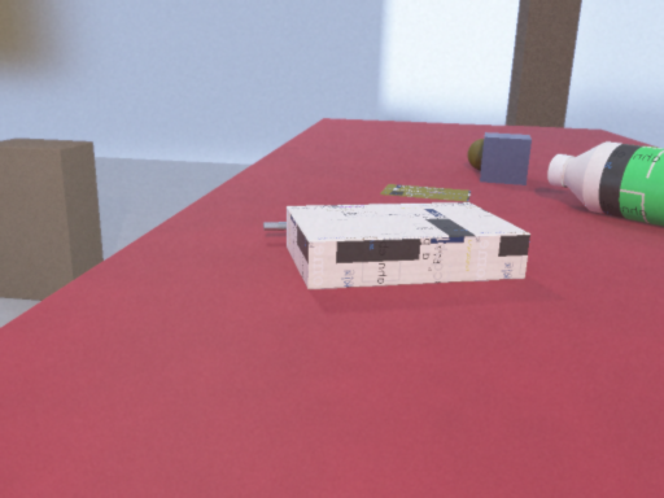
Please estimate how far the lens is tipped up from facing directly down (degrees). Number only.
73
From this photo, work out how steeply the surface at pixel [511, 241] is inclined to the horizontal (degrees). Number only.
89
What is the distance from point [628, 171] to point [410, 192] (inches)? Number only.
7.8
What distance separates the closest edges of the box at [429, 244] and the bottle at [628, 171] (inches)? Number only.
5.8
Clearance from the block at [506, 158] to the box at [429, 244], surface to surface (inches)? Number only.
9.9
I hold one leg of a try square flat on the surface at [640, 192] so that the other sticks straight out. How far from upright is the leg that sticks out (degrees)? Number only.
86
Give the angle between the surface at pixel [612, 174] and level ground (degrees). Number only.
73
